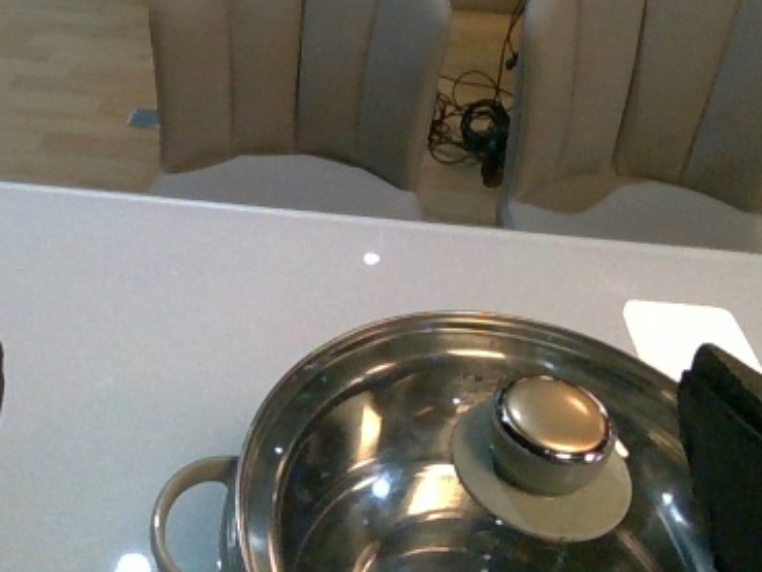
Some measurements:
jaws-to-lid knob located at [554, 424] translation (inches; use signs: + is left and up and forward) = (-4, -6, 6)
vertical aim offset for the pot located at [310, 506], gripper frame (inches; positive means up) = -10
lens-to-pot located at [310, 506] distance (inches) = 16
